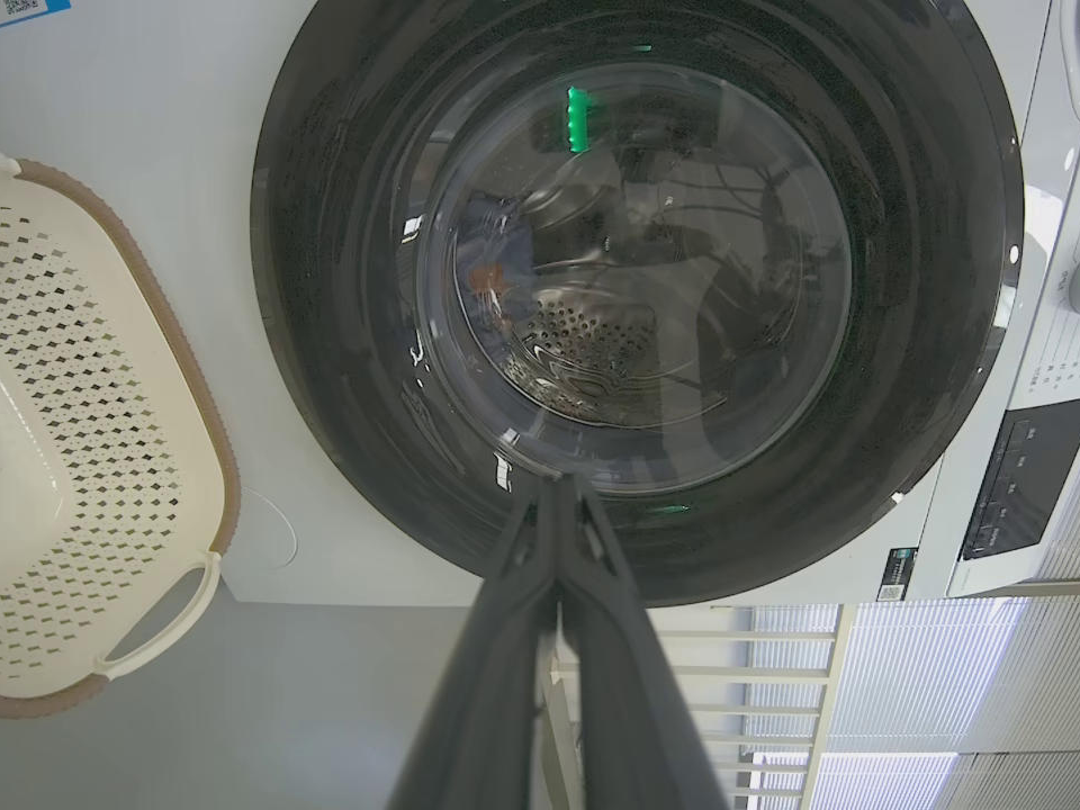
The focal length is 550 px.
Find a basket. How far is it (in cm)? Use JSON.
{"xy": [46, 493], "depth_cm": 40.8}
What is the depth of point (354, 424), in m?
0.384
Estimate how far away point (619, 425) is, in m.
0.424
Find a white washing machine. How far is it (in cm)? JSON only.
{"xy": [525, 172], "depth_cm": 34.8}
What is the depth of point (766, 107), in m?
0.301
